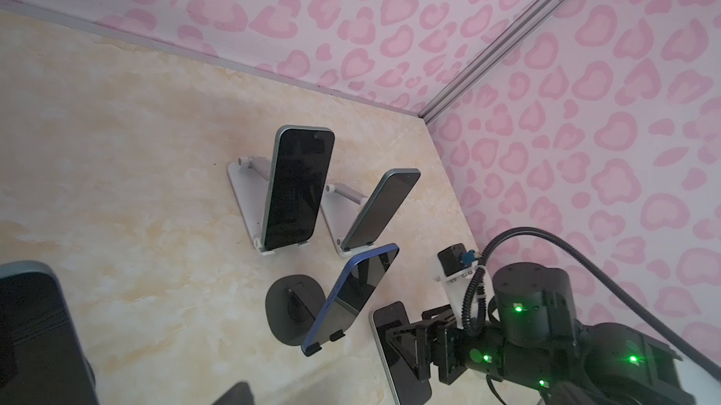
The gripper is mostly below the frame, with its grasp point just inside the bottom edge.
- What's the distance between the gripper's fingertips and the dark stand at 281,306 (millimetres)? Return JSON.
- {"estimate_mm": 323}
- Looking at the image, how far left or right of the fingertips is the blue-edged phone at 352,297 (millimetres)? Return JSON. Count right as positive.
- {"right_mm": -51}
- After a 280 millimetres push forward along its pointing axis, is the end effector still shy of the blue-edged phone at 352,297? Return JSON.
- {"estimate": false}
